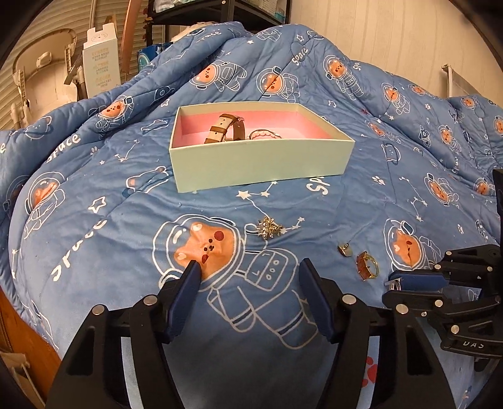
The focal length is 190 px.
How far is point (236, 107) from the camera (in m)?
0.269
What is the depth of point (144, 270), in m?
0.111
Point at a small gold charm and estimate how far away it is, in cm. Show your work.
Position in the image: (268, 229)
Edges: (258, 220), (276, 235)
Size in pixels = √((276 − 258)² + (235 − 220)²) = 23 px
True size ≈ 1.9 cm
Distance = focal length × true size ÷ size in pixels = 190 × 1.9 ÷ 23 = 15.7 cm
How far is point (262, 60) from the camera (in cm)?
32.5
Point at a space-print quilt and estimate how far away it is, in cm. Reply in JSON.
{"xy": [98, 226], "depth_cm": 13.1}
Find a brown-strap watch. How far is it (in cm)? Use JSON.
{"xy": [217, 134], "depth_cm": 17.6}
